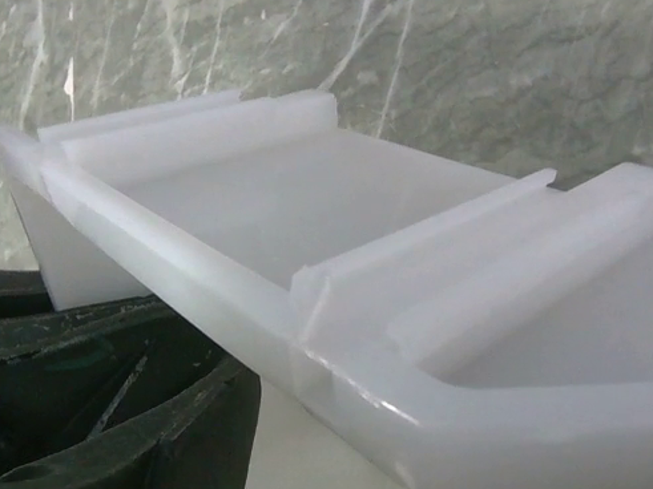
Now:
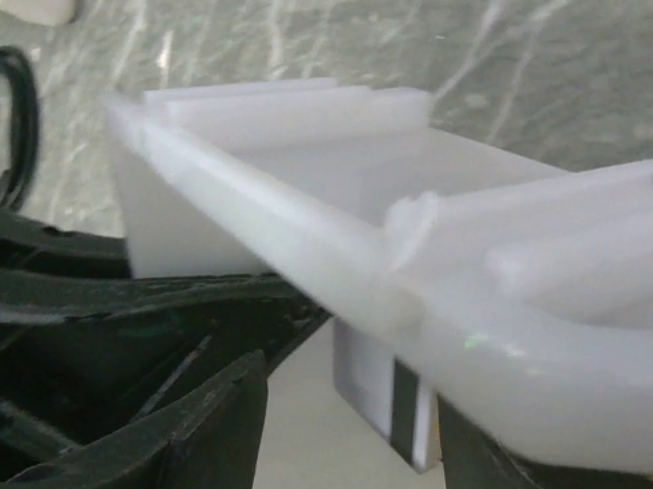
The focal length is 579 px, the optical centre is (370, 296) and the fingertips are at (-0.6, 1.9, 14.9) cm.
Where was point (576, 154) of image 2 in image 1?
[462, 112]
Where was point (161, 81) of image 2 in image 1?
[68, 109]
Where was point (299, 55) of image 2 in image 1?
[199, 61]
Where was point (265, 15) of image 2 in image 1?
[161, 28]
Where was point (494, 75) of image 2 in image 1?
[379, 50]
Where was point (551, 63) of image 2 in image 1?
[427, 32]
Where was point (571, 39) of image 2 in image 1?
[442, 7]
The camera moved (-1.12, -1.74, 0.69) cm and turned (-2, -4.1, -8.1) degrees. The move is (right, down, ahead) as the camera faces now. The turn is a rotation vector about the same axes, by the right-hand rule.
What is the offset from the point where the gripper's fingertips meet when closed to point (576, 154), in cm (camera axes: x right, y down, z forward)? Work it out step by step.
Match in image 1: (462, 112)
Lens distortion: small
With the camera's turn undone = (462, 112) rotated by (2, 4.1, 8.1) degrees = (534, 105)
Parallax in y = 105 - 154 = -49 px
Pixels from centre = 105 - 296 = -191 px
Depth = (focal length · move down - pixels from centre · move ahead) / parallax = (579 · (-1.74) - (-191) · 0.69) / (-49) = (-1007.46 - (-131.79)) / (-49) = -875.67 / (-49) = 17.9 cm
Right of the camera = (x - centre x) · depth / focal length = (576 - 370) · 17.9 / 579 = 6.4 cm
Down from the camera = (y - centre y) · depth / focal length = (154 - 296) · 17.9 / 579 = -4.4 cm
Offset = (right, down, depth) - fingertips = (6.4, -4.4, 17.9) - (-0.6, 1.9, 14.9) = (7.0, -6.3, 3.0) cm
Between the fingers? no
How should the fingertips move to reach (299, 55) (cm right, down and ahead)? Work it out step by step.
Match in image 1: (199, 61)
Lens distortion: small
With the camera's turn undone = (199, 61) rotated by (2, 4.1, 8.1) degrees = (277, 22)
Parallax in y = 22 - 55 = -33 px
Pixels from centre = 22 - 296 = -274 px
Depth = (focal length · move down - pixels from centre · move ahead) / parallax = (579 · (-1.74) - (-274) · 0.69) / (-33) = (-1007.46 - (-189.06)) / (-33) = -818.4 / (-33) = 24.8 cm
Right of the camera = (x - centre x) · depth / focal length = (299 - 370) · 24.8 / 579 = -3.0 cm
Down from the camera = (y - centre y) · depth / focal length = (55 - 296) · 24.8 / 579 = -10.3 cm
Offset = (right, down, depth) - fingertips = (-3.0, -10.3, 24.8) - (-0.6, 1.9, 14.9) = (-2.4, -12.2, 9.9) cm
Between the fingers? no
